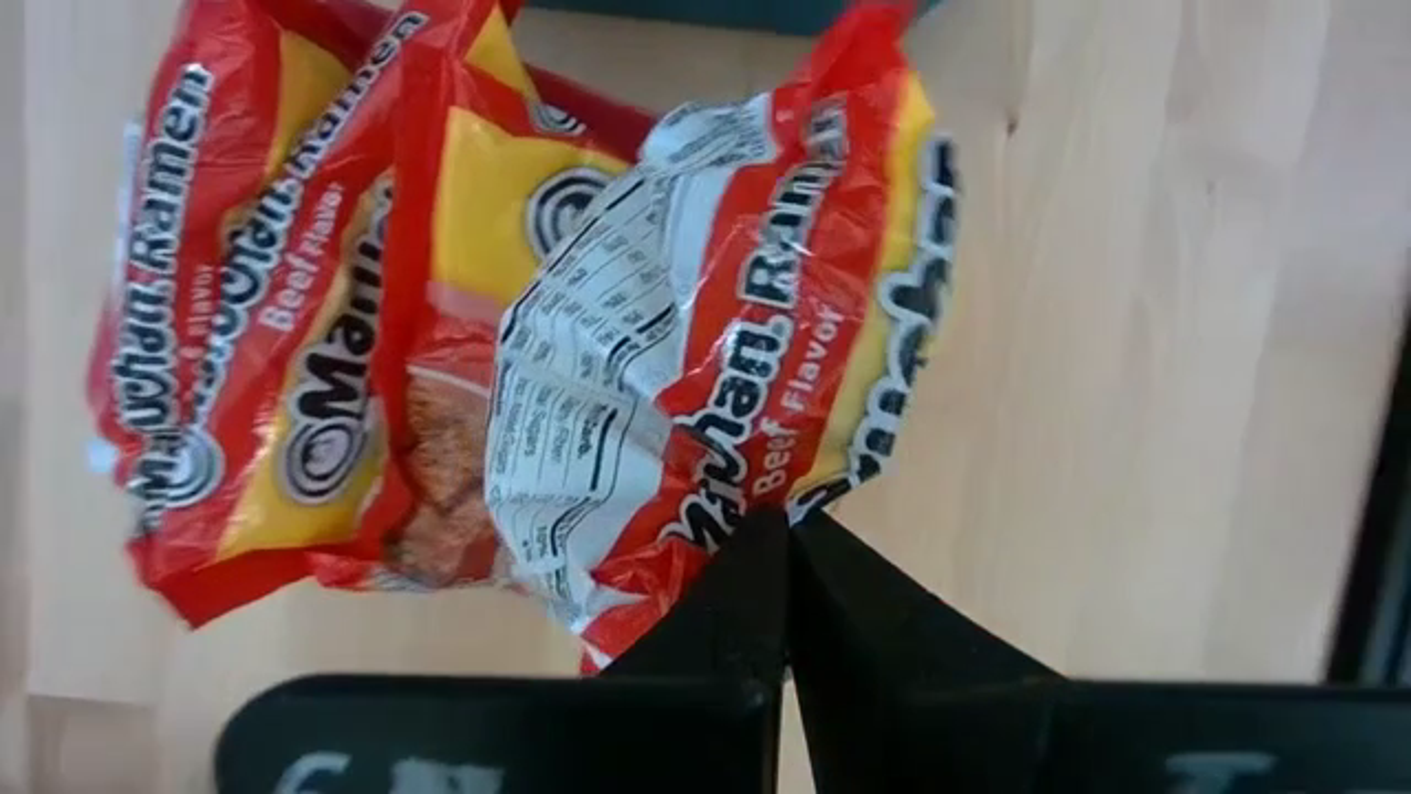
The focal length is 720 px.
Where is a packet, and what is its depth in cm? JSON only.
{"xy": [717, 327], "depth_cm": 10.1}
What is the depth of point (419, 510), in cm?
15.8
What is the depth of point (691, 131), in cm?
11.3
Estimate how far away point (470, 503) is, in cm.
15.4
